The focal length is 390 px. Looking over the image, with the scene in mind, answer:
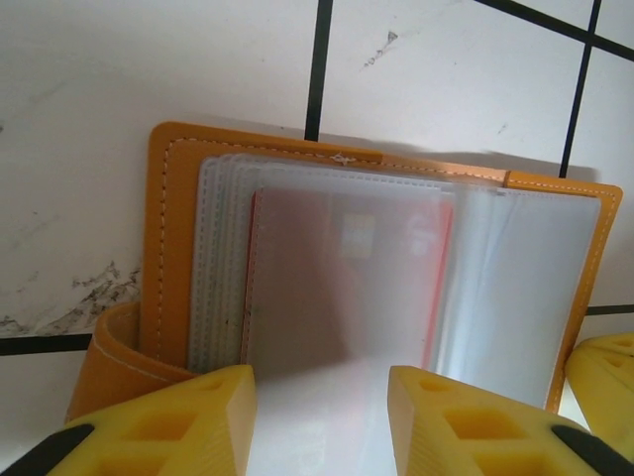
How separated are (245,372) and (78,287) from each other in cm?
4.1

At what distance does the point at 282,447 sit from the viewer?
103 millimetres

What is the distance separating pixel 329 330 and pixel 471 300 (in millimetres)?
50

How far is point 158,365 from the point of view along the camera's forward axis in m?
0.082

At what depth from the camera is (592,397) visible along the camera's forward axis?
0.140 metres

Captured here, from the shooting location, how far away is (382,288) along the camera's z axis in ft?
0.341

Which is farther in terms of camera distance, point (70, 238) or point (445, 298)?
point (445, 298)

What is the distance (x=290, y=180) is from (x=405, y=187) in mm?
31

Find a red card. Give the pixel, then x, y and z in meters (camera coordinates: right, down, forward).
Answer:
(347,269), at (0.008, 0.007, 0.098)

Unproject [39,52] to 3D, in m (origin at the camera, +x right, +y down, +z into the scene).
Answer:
(-0.054, -0.037, 0.075)

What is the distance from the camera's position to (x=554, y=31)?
0.127 m

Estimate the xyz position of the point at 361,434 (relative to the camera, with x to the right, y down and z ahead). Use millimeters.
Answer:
(13, 57, 114)

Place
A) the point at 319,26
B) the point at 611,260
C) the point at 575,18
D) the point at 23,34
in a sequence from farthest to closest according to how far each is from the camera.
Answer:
the point at 611,260
the point at 575,18
the point at 319,26
the point at 23,34

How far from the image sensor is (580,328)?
0.504 ft

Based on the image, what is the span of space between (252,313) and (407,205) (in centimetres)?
4.8

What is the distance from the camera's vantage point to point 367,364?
10.8 cm

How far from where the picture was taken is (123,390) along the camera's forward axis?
79 mm

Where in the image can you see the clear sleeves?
(515, 288)

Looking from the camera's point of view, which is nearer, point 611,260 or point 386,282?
point 386,282
